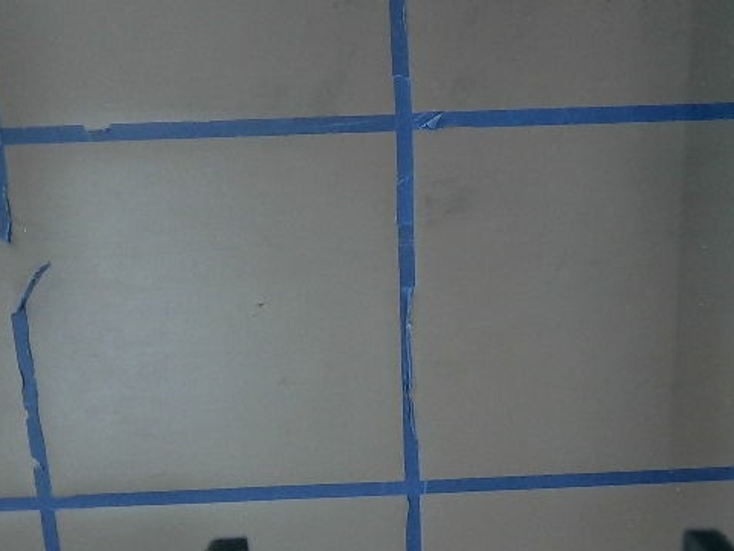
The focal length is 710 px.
Operator: What is the distance between the camera and the spot at pixel 553,14 (centimeters)?
Robot: 41.0 cm
Operator: Let me check the distance from the spot at pixel 156,293 to the spot at pixel 101,2. In centimeters, please.
Robot: 17.4 cm
Operator: Let me know the depth of the spot at pixel 360,492. In centimeters, please.
Robot: 47.5 cm
Operator: Say the depth of the spot at pixel 101,2. In centimeters, please.
Robot: 42.0 cm
Operator: Distance of the spot at pixel 650,193 from the lens (centimeters)?
Robot: 42.8 cm
